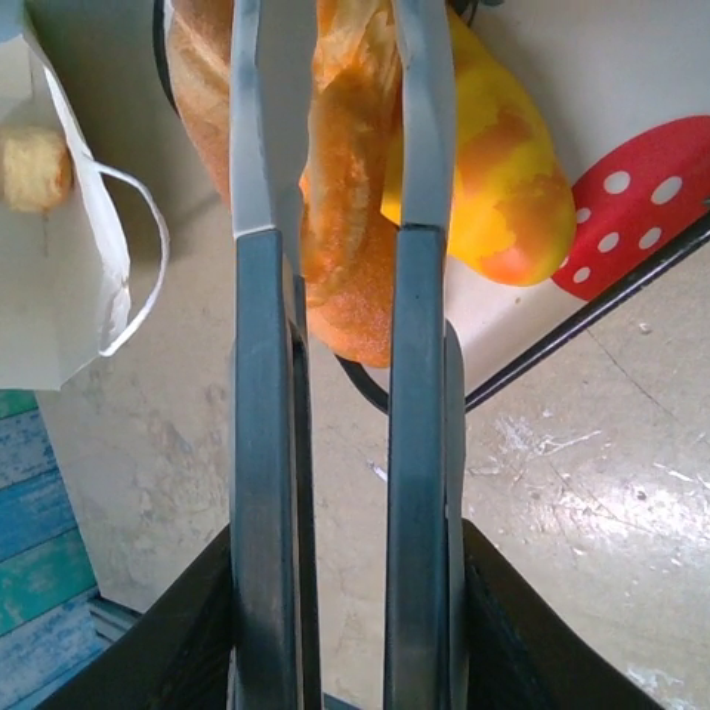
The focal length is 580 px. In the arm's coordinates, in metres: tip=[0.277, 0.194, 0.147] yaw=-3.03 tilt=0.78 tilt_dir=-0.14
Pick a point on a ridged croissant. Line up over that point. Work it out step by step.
Ridged croissant: pixel (343, 178)
Where the gripper would land: (644, 353)
Gap right in the image: about -0.052 m
Gap up in the image: about 0.057 m
Image right, in the arm's axes = (cos(yaw), sin(yaw)) = (cos(-3.03), sin(-3.03)) = (-0.994, -0.111)
Image up, in the arm's axes = (-sin(yaw), cos(yaw)) = (0.111, -0.994)
Move = gap right * image right + gap up * image up = -0.052 * (-0.994, -0.111) + 0.057 * (0.111, -0.994) = (0.058, -0.051) m
Goal = tip + move = (0.277, 0.194) + (0.058, -0.051) = (0.335, 0.143) m
Distance to move = sqrt(0.058^2 + (-0.051)^2) = 0.077 m
Lined up before moving (within 0.02 m)? 0.077 >= 0.02, so no
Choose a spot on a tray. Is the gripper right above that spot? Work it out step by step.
Tray: pixel (607, 61)
Where the gripper would land: (644, 353)
Gap right in the image: about -0.020 m
Gap up in the image: about 0.090 m
Image right, in the arm's axes = (cos(yaw), sin(yaw)) = (cos(-3.03), sin(-3.03)) = (-0.994, -0.111)
Image up, in the arm's axes = (-sin(yaw), cos(yaw)) = (0.111, -0.994)
Move = gap right * image right + gap up * image up = -0.020 * (-0.994, -0.111) + 0.090 * (0.111, -0.994) = (0.030, -0.087) m
Goal = tip + move = (0.277, 0.194) + (0.030, -0.087) = (0.307, 0.107) m
Distance to move = sqrt(0.030^2 + (-0.087)^2) = 0.092 m
Lined up (within 0.02 m)? 0.092 >= 0.02, so no
